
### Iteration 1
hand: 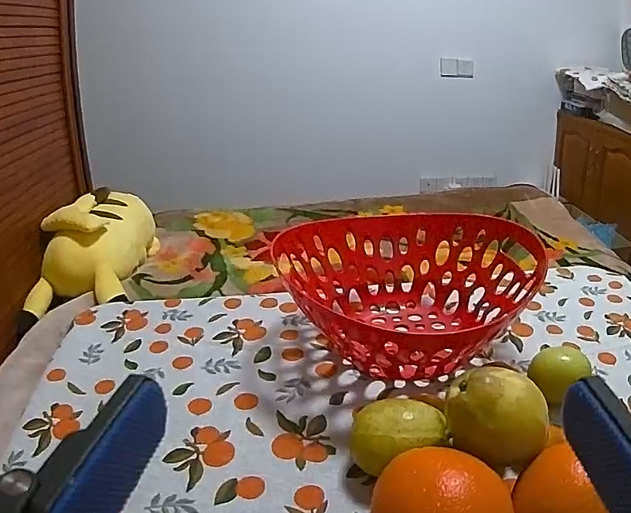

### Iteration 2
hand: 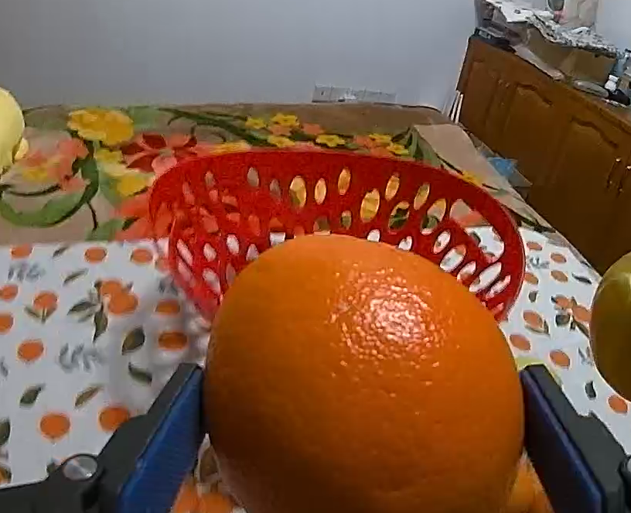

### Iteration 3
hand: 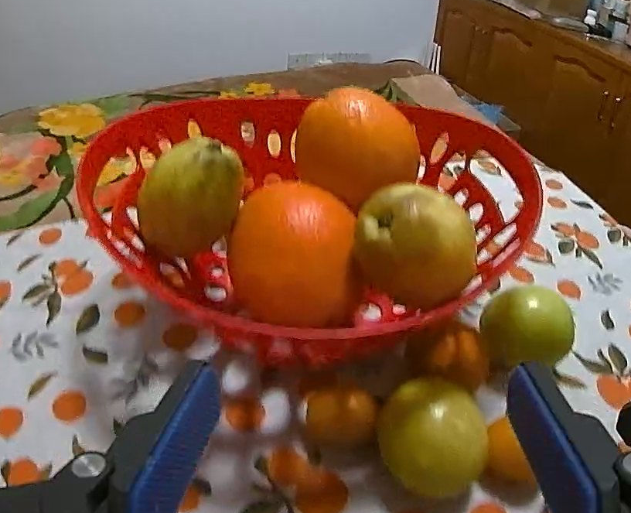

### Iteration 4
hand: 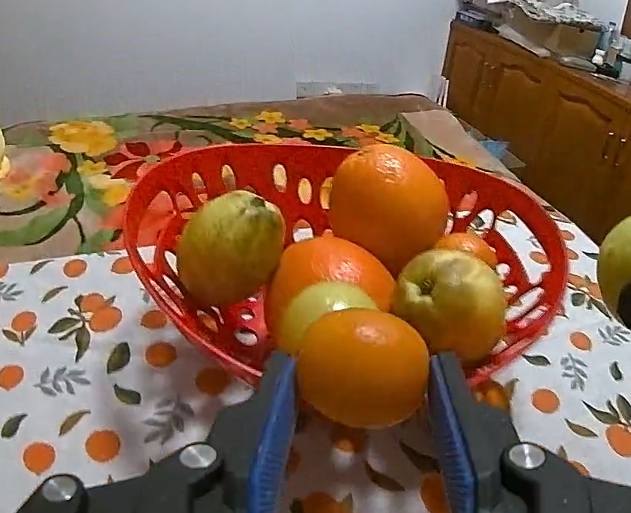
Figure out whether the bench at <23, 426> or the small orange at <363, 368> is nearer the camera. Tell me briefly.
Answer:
The small orange, it seems.
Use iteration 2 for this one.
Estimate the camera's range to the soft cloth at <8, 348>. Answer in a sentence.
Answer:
It's about 0.285 metres away.
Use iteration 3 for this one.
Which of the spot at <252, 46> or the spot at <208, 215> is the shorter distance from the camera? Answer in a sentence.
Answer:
The nearer one is the spot at <208, 215>.
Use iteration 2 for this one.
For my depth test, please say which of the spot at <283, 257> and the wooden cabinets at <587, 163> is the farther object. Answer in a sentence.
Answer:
I'd go with the wooden cabinets at <587, 163>.
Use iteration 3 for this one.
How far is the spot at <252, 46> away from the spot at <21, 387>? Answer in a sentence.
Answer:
It comes to 2.043 metres.
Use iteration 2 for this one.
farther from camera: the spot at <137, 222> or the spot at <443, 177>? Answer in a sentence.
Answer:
The spot at <137, 222> is further away.
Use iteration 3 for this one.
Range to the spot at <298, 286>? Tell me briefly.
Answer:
0.232 metres or so.
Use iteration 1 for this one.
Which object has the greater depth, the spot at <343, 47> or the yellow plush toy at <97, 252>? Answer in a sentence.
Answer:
It would be the spot at <343, 47>.
